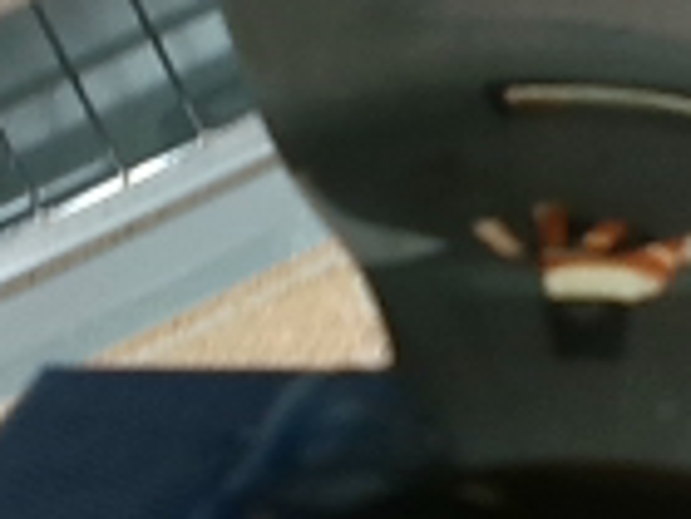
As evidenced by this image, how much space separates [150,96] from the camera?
30.7 cm

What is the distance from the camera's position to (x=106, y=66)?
30.7 cm

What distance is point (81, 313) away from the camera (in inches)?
14.42

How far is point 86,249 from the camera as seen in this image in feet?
1.178

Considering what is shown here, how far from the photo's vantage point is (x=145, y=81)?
307mm

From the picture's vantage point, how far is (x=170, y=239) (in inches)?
14.36

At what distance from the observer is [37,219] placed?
0.307 m
